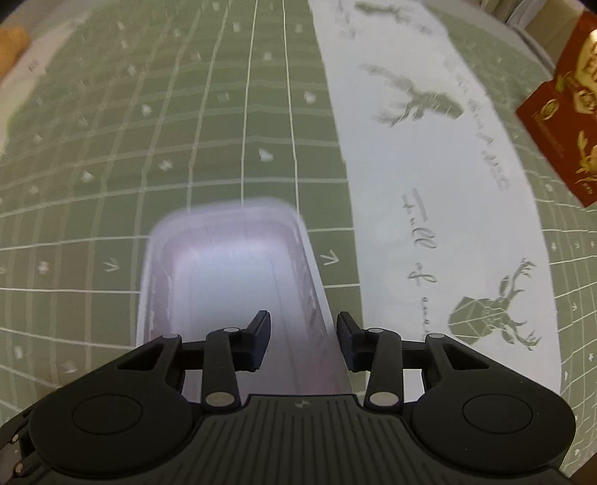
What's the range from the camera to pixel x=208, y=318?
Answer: Roughly 187mm from the viewpoint.
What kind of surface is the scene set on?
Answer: It is a surface covered with a green cloth with white grid lines and a white strip printed with deer heads.
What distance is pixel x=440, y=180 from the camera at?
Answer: The depth is 283mm.
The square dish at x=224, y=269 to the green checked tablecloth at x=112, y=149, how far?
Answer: My estimate is 207mm.
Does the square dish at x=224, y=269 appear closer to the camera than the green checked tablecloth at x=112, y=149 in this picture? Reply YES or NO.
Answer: YES.
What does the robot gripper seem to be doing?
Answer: It seems to be reaching toward the right edge of the pale tray, perhaps to grasp or move it.
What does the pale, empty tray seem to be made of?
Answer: It seems to be made of smooth plastic.
